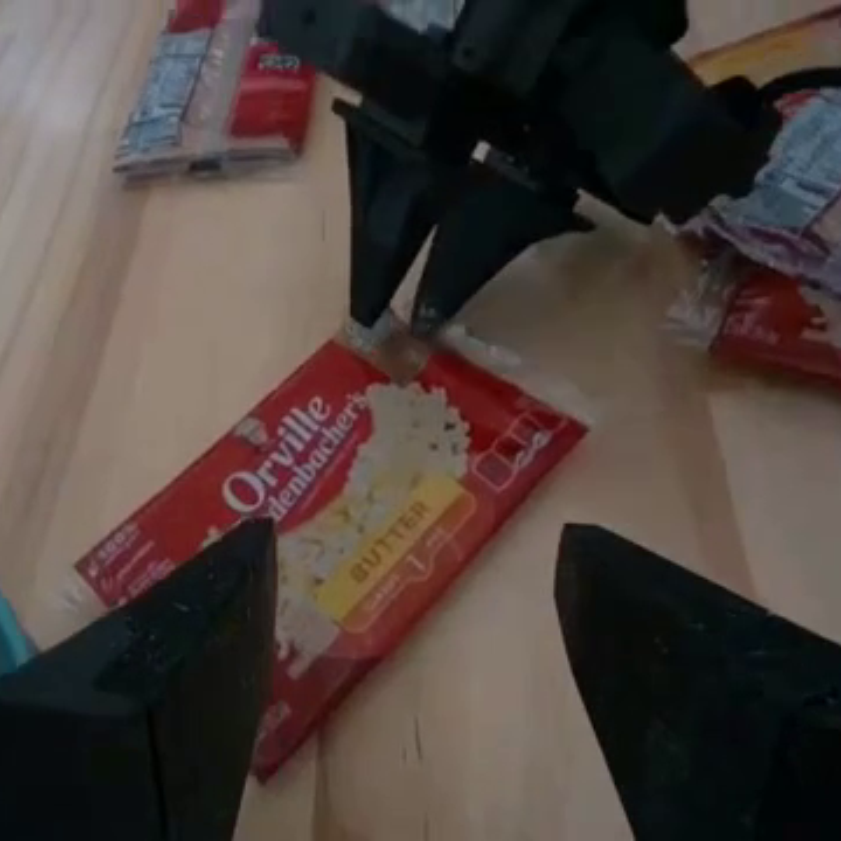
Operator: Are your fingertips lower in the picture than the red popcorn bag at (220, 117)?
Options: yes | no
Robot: yes
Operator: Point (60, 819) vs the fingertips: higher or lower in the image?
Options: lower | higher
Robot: lower
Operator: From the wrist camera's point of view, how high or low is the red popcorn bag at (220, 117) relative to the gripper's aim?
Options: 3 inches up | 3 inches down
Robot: 3 inches up
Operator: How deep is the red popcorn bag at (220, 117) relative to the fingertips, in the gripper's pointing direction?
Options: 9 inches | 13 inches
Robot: 13 inches
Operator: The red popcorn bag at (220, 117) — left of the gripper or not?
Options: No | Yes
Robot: Yes
